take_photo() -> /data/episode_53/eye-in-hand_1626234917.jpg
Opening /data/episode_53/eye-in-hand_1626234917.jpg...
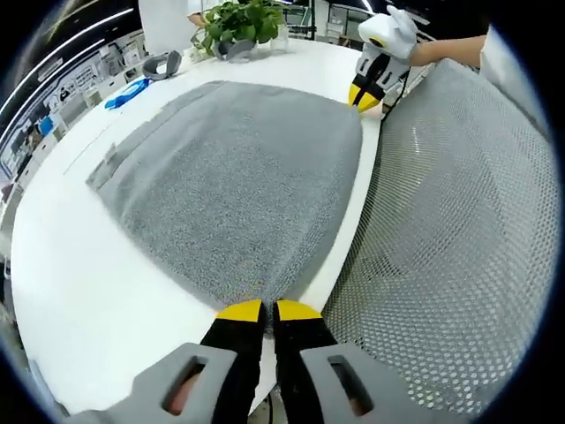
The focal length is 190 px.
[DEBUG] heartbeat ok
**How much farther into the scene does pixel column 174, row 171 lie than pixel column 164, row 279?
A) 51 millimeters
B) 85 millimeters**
A)

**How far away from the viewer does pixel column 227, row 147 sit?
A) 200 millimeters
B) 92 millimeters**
A)

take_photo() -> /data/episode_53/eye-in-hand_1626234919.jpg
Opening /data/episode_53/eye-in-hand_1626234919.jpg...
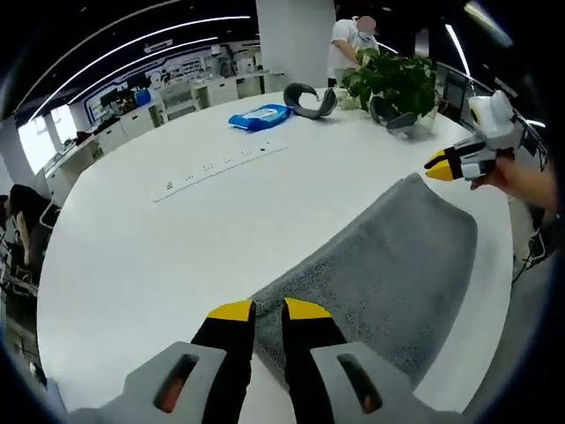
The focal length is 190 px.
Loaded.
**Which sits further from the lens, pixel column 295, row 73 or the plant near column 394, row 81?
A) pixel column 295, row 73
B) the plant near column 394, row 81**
A)

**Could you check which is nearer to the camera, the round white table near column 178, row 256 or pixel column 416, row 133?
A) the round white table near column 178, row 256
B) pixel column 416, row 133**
A)

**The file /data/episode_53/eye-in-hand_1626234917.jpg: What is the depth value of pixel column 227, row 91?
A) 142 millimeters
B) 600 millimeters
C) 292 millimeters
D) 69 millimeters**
C)

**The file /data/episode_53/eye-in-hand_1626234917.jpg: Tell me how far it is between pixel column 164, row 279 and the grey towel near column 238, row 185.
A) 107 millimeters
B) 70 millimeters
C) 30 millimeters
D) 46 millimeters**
A)

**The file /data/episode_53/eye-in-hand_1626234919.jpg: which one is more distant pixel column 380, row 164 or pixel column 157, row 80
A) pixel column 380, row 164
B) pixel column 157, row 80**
B)

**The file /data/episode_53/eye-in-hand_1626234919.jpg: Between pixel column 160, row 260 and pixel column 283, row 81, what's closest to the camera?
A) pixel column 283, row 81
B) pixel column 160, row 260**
B)

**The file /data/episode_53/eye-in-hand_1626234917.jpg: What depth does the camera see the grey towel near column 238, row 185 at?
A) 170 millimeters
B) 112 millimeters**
A)

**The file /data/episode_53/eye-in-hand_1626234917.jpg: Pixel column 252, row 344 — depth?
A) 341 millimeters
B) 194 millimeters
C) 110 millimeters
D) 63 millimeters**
D)

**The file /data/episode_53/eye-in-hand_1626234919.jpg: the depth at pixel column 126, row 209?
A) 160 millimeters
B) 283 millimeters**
B)

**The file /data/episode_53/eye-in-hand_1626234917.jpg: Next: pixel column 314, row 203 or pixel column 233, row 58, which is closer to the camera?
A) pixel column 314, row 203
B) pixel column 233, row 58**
A)

